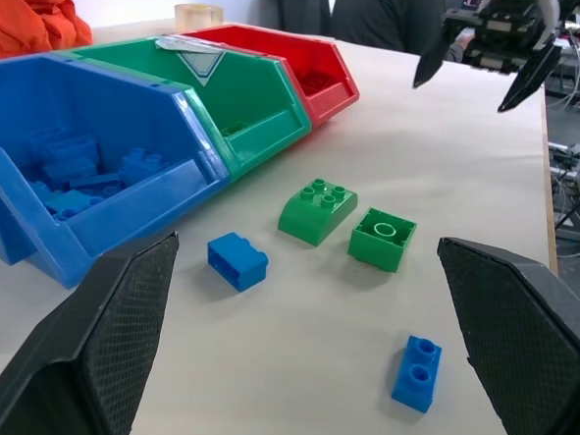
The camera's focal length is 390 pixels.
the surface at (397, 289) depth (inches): 8.7
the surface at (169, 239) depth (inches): 3.7
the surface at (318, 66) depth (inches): 17.4
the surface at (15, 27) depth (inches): 18.0
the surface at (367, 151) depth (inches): 14.6
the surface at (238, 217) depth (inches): 10.6
